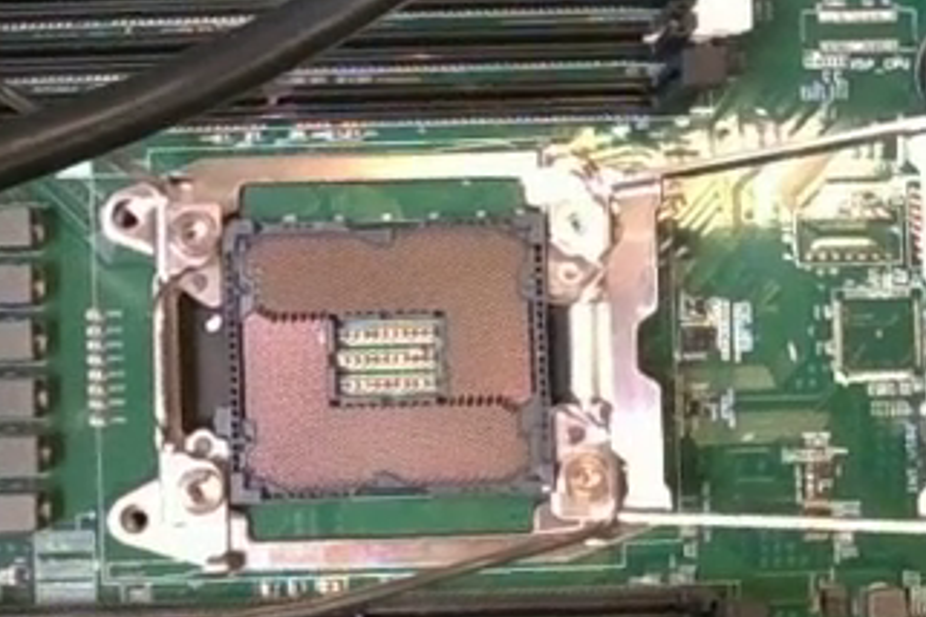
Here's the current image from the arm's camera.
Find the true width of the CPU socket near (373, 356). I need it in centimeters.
roughly 8.6 cm
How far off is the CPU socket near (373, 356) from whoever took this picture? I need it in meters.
roughly 0.210 m
